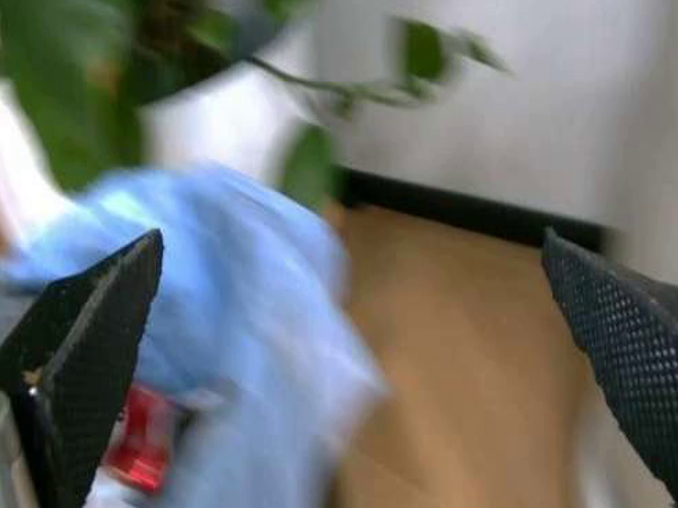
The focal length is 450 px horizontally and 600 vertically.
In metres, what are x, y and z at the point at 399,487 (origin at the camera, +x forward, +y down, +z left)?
(0.616, 0.238, -0.081)

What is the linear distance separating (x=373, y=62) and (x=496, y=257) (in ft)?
1.224

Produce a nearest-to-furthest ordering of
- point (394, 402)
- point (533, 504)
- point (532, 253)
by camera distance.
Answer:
point (533, 504), point (394, 402), point (532, 253)

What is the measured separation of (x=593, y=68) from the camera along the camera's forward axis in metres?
0.697

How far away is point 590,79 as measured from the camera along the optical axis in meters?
0.706

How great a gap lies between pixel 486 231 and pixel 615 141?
0.253 metres

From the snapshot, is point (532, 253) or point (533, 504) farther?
point (532, 253)

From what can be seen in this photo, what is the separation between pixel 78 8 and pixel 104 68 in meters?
0.036

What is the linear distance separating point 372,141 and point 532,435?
1.790 ft

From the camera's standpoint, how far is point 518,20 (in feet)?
2.372

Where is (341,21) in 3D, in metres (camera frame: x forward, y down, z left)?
(0.899, -0.354, -0.005)

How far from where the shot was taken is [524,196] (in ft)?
2.784

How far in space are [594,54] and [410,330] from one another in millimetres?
426

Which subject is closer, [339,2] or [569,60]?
[569,60]

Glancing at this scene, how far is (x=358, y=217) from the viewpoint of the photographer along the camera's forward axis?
3.340ft

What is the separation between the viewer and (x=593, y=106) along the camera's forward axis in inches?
28.35

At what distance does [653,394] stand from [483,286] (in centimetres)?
76.3

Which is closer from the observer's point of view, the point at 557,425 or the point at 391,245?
the point at 557,425

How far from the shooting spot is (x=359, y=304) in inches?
33.38

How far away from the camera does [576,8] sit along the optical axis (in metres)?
0.675

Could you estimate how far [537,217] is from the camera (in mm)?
846

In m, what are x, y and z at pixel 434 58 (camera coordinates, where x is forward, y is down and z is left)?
(0.452, -0.147, -0.095)

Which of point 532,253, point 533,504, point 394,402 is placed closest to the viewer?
point 533,504
